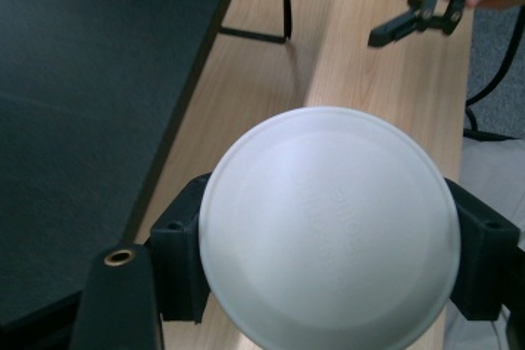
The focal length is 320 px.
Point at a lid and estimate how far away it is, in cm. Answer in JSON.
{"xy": [331, 227], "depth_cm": 7.9}
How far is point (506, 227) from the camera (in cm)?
7.2
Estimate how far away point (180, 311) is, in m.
0.076
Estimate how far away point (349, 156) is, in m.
0.081
